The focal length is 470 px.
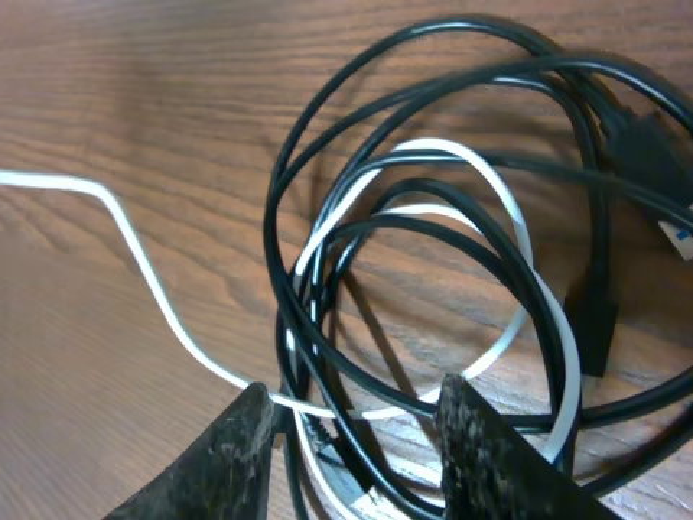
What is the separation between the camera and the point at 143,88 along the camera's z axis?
0.878 ft

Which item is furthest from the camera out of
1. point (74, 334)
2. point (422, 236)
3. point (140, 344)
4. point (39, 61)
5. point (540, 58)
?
point (39, 61)

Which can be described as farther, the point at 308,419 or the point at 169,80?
the point at 169,80

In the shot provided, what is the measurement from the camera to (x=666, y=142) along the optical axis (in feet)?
0.428

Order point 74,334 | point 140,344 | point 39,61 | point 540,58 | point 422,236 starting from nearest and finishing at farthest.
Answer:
point 540,58 < point 422,236 < point 140,344 < point 74,334 < point 39,61

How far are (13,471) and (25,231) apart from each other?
6.46 inches

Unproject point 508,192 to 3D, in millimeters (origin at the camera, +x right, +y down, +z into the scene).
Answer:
(51, -21, 148)

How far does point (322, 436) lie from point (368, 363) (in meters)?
0.035

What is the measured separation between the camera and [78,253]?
0.949 feet

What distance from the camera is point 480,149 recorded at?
0.528ft

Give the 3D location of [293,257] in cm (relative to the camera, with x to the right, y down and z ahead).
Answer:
(-2.2, -0.1, 19.9)

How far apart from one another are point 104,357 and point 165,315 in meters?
0.059

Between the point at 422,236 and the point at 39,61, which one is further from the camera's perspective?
the point at 39,61

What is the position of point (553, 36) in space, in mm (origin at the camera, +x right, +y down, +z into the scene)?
(67, -72, 151)

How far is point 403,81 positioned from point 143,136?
161mm

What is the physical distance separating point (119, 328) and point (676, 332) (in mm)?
256

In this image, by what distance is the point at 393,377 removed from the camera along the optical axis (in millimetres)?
171

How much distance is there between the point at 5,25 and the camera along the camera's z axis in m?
0.380

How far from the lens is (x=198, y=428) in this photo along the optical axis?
0.727 feet

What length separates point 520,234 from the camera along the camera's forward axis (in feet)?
0.476

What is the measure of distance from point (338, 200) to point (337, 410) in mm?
78

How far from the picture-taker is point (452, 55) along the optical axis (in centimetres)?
16.9

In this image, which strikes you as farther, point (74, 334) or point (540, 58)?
point (74, 334)
